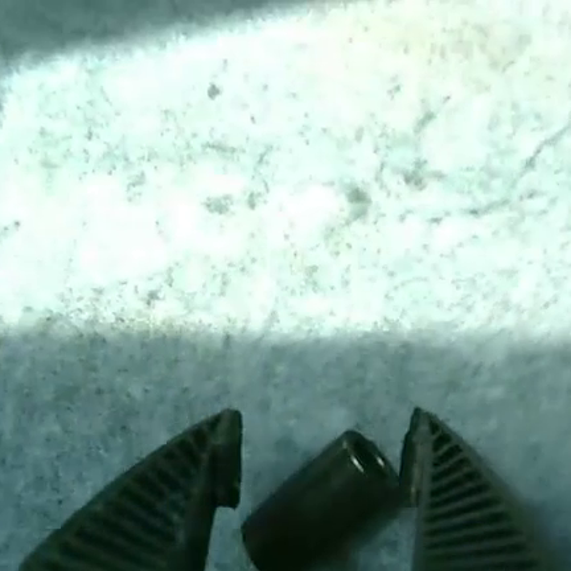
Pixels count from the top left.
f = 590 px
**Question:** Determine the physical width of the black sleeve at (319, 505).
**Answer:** 1.8 cm

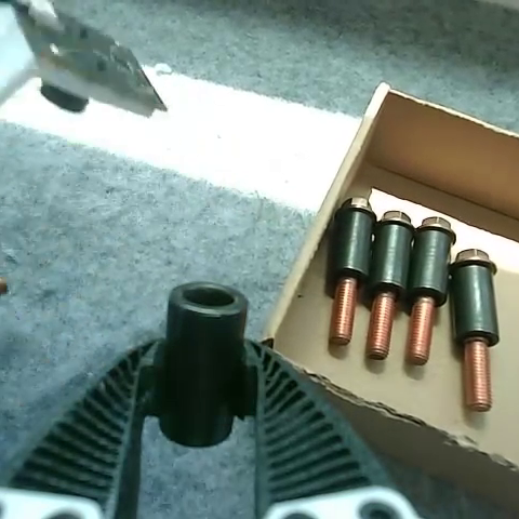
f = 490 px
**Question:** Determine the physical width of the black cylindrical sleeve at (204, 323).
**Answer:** 2.0 cm

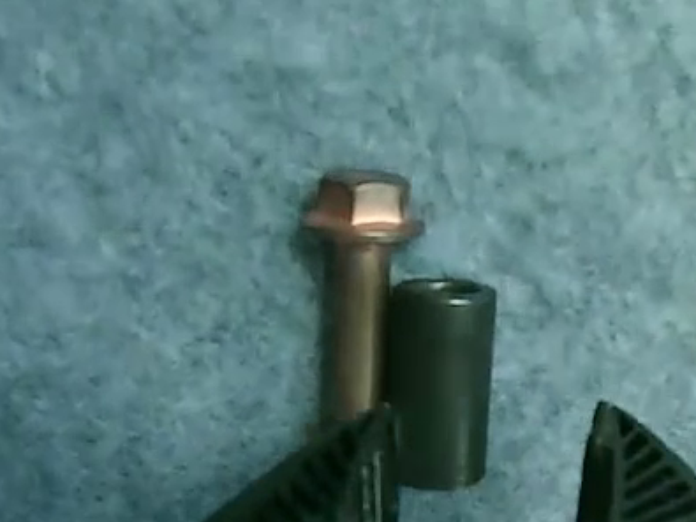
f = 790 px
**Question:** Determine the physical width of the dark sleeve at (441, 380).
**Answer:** 1.9 cm

